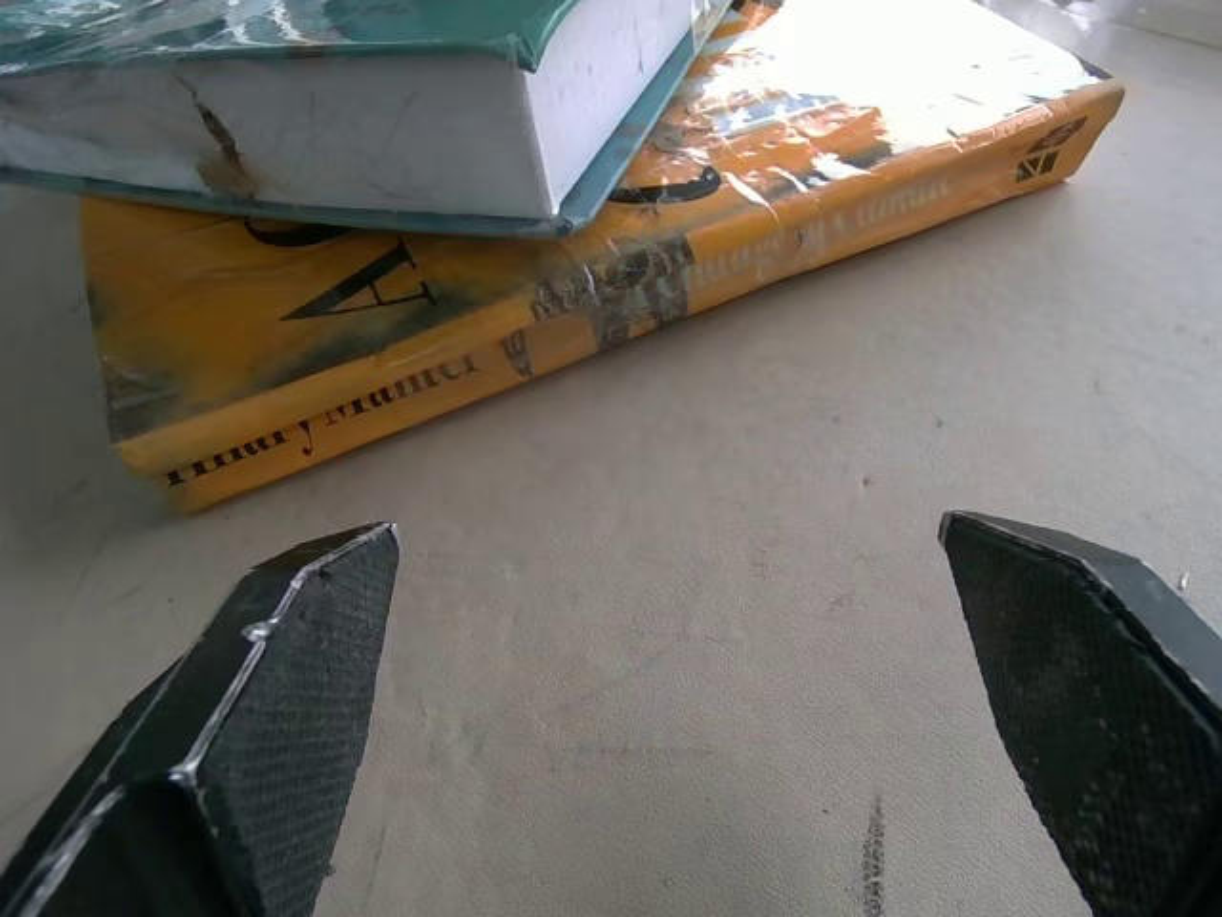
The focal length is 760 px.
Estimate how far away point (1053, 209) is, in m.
0.195
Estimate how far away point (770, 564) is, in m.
0.139
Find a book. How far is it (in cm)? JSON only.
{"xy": [264, 344], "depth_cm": 15.5}
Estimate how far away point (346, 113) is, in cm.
14.4
